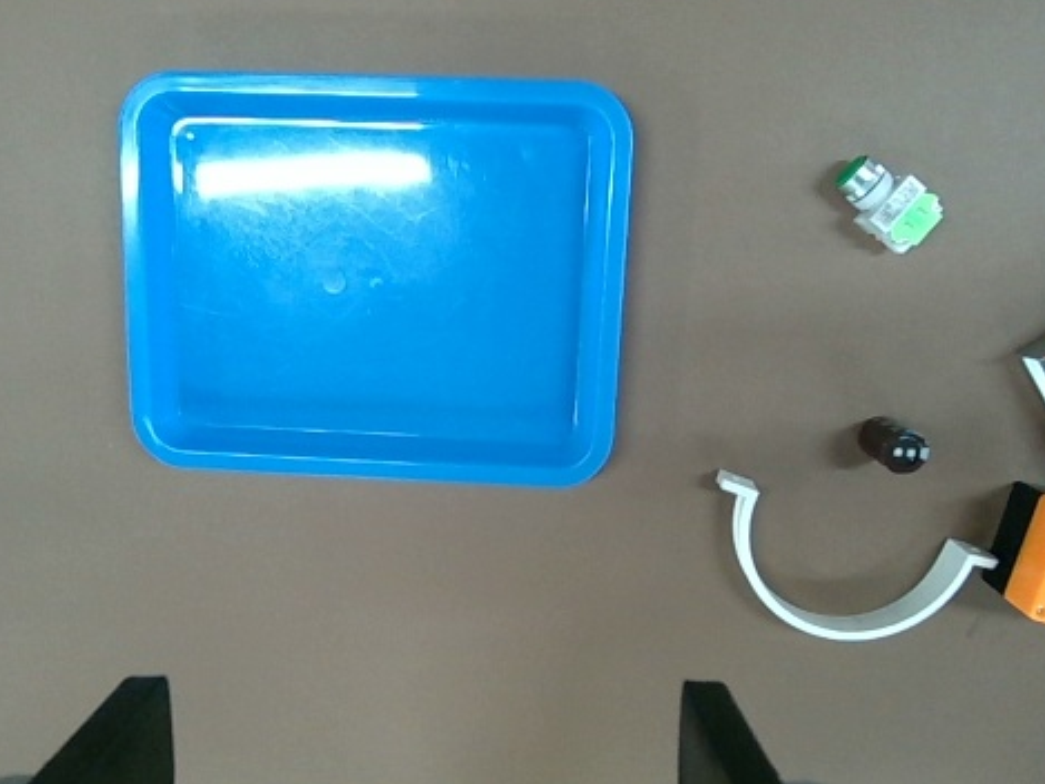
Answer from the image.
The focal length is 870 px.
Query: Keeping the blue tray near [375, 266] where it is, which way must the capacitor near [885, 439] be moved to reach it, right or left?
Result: left
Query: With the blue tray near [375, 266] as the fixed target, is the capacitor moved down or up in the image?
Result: up
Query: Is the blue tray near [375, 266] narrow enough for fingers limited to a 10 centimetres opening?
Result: no
